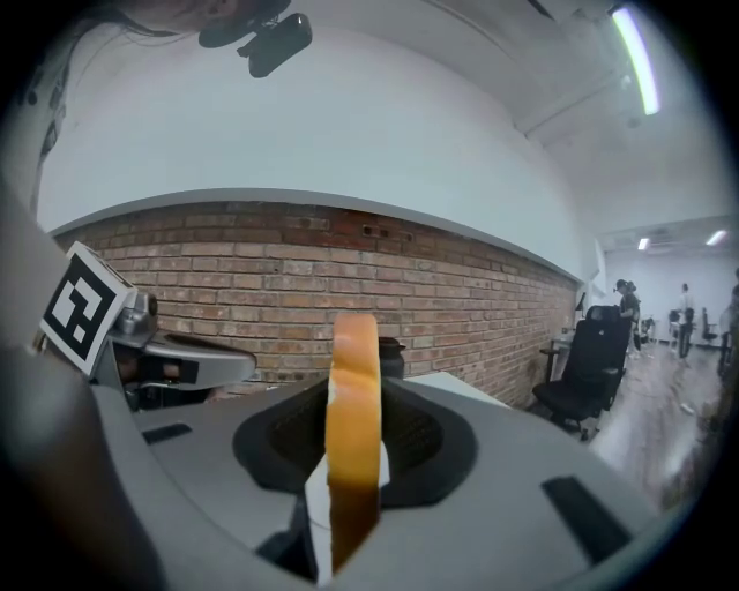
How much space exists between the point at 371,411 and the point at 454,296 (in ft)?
2.737

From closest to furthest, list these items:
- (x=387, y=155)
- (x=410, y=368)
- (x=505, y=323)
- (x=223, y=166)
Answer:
(x=223, y=166) → (x=387, y=155) → (x=410, y=368) → (x=505, y=323)

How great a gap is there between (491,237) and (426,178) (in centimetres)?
43.4

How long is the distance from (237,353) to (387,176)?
0.654 meters

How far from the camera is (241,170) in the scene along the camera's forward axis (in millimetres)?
407

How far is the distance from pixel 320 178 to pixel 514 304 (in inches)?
51.55

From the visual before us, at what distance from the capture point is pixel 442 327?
77.6 cm

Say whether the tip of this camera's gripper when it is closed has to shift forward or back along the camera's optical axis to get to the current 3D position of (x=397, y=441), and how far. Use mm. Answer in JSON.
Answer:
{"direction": "back", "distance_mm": 24}

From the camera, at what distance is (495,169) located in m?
0.740

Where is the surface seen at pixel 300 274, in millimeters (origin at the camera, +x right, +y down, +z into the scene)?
(-228, -73, 603)

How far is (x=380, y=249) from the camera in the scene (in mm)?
683

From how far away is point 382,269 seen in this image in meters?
0.688

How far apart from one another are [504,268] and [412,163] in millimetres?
841

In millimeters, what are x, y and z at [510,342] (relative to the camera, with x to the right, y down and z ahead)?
(993, 324, 960)

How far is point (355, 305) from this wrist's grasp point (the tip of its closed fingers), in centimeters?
55.4

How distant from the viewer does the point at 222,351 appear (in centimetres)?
13.1

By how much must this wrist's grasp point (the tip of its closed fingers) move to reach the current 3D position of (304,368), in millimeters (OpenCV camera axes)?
(-219, 226, 502)

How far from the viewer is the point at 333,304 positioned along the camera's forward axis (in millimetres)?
637

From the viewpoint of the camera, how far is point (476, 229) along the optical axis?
66.6 cm

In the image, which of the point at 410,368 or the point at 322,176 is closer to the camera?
the point at 322,176

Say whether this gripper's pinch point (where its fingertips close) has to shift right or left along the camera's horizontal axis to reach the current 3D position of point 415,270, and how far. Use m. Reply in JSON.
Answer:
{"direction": "right", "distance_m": 0.224}

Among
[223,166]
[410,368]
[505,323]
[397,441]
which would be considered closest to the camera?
[397,441]

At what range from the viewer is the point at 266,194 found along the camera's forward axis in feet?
1.548

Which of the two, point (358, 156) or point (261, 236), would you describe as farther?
point (261, 236)

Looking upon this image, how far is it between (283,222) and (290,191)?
0.144m

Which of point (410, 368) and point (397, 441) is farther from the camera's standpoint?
point (410, 368)

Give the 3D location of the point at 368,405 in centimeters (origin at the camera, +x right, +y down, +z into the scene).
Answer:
(0.2, 6.1, 8.6)
